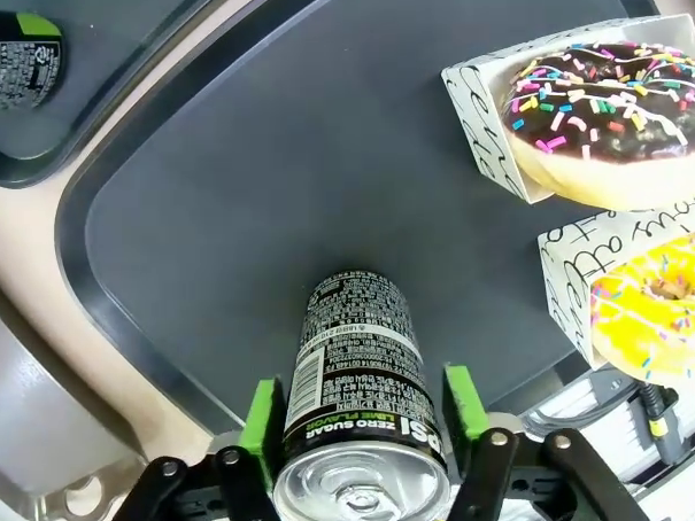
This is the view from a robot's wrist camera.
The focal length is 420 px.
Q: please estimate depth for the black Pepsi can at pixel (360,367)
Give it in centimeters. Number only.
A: 12.3
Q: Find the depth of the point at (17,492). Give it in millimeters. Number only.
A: 300
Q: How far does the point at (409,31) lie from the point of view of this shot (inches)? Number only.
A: 6.3
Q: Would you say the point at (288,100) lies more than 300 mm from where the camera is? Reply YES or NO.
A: NO.
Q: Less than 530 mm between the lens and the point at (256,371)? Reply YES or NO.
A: YES.
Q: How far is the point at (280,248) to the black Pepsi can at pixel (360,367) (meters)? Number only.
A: 0.093
